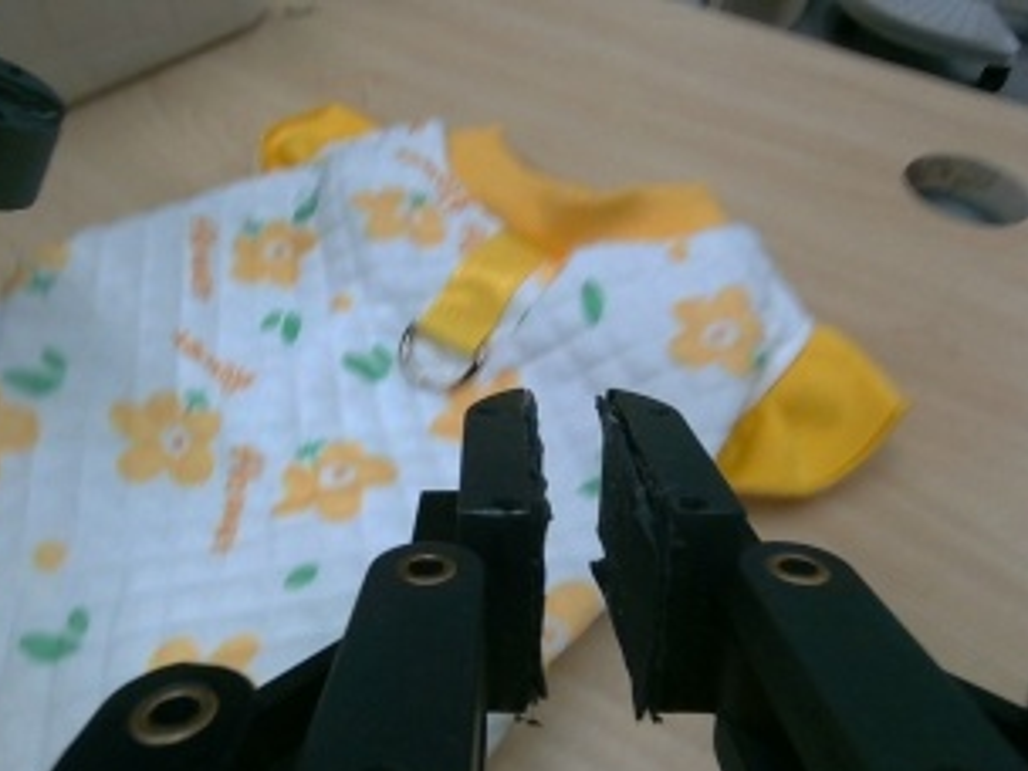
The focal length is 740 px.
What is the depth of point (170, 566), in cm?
16.9
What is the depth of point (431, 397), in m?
0.21
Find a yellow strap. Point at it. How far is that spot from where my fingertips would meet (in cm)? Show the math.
Where the fingertips would meet: at (560, 462), depth: about 11.2 cm
Yellow strap: at (502, 262), depth: about 22.3 cm
Forward = object depth - fingertip depth = 22.3 - 11.2 = 11.1 cm
Right of the fingertips: about -0.9 cm
Down from the fingertips: about -5.3 cm
Distance = sqrt(forward^2 + right^2 + down^2) = sqrt(11.1^2 + (-0.9)^2 + (-5.3)^2) = 12.3 cm
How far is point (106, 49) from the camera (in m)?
0.31
